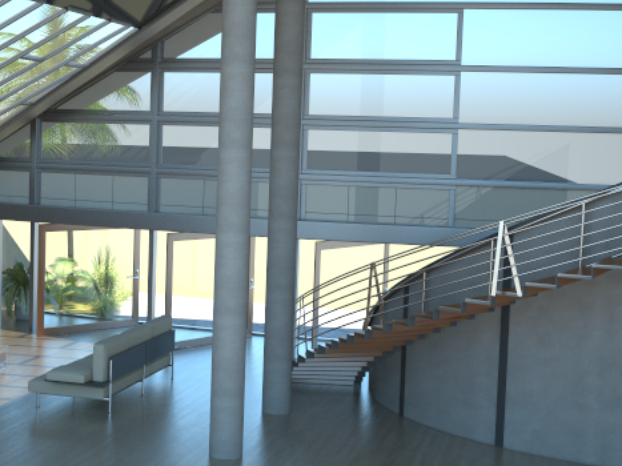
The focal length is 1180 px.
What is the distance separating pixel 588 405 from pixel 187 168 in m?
8.50

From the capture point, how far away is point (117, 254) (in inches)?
847

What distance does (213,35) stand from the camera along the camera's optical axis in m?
19.4

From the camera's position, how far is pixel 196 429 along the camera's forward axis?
47.2 ft

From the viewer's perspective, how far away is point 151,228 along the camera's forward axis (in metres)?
19.6

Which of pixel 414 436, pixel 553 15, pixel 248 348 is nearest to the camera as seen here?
pixel 414 436

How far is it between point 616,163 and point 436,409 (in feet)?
18.9

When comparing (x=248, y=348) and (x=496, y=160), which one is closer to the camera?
(x=496, y=160)

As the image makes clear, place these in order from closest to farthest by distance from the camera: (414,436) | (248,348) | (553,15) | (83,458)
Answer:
1. (83,458)
2. (414,436)
3. (553,15)
4. (248,348)

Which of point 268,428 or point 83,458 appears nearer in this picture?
point 83,458

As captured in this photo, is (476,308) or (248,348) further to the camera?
(248,348)

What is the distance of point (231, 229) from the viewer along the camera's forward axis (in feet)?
42.4

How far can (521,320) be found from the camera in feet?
46.0

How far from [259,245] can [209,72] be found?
20228 mm

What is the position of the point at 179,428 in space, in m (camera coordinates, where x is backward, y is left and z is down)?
(-14.42, 1.62, 2.39)

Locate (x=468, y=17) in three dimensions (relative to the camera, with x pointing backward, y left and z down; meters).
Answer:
(-18.58, -2.42, -3.33)

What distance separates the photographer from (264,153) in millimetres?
19332

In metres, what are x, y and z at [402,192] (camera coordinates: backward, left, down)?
(-18.92, -1.44, -0.64)

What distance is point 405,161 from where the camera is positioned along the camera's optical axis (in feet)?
61.9

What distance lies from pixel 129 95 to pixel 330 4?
3792 mm

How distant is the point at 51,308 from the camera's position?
806 inches

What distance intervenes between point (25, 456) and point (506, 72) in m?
9.75

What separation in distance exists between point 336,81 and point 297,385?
498cm
